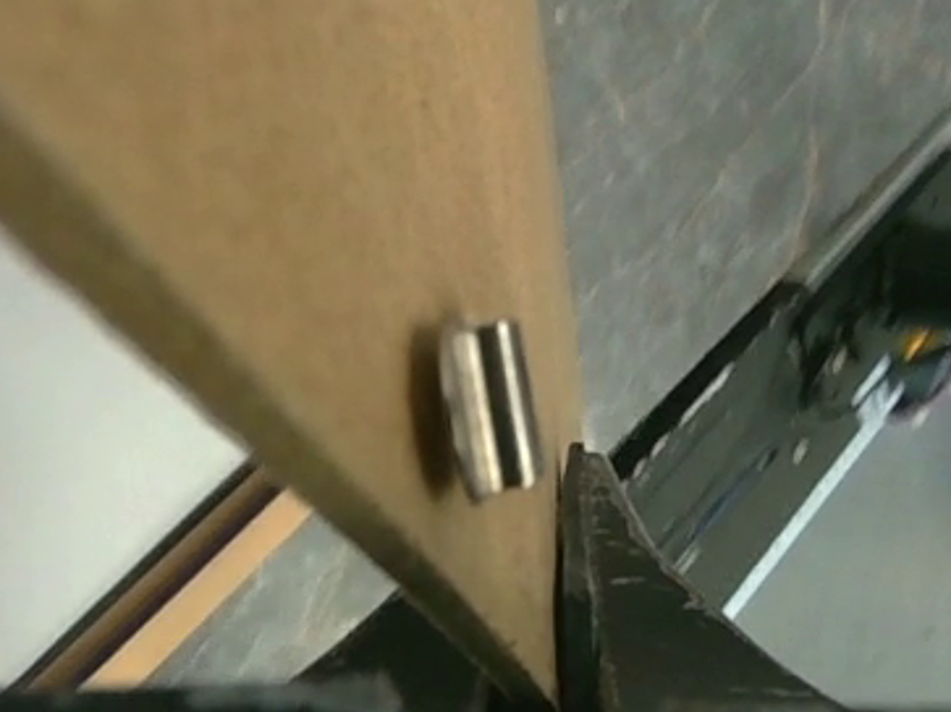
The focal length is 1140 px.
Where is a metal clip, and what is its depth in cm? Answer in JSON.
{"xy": [485, 359], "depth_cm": 8.4}
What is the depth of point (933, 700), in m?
0.811
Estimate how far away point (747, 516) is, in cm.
61.1
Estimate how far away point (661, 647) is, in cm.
8.1
